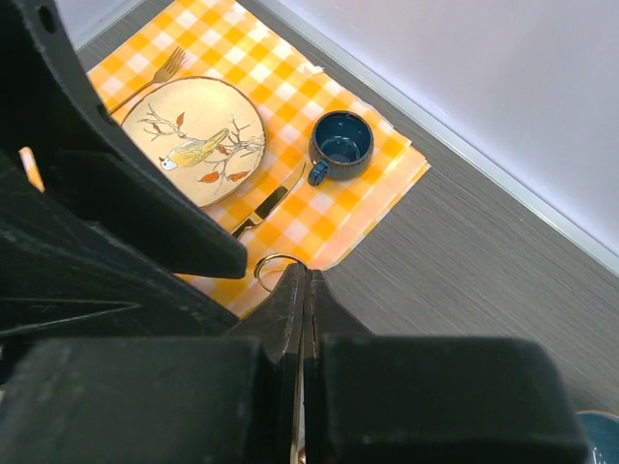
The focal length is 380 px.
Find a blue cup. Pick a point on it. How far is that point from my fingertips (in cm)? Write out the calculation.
Where the fingertips would meet: pixel (304, 277), depth ≈ 14.9 cm
Blue cup: pixel (342, 139), depth ≈ 52.7 cm
Ahead = object depth - fingertip depth = 52.7 - 14.9 = 37.8 cm
Right of the fingertips ≈ 4.7 cm
Down from the fingertips ≈ -14.6 cm
Distance = √(ahead² + right² + down²) = √(37.8² + 4.7² + (-14.6)²) = 40.8 cm
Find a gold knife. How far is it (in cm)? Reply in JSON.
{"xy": [254, 219], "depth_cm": 50.7}
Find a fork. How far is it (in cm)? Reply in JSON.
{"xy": [172, 63], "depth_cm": 56.7}
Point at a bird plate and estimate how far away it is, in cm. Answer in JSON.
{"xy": [194, 126], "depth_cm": 53.3}
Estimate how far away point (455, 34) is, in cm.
44.6
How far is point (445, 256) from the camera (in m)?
0.506
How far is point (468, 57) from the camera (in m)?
0.457
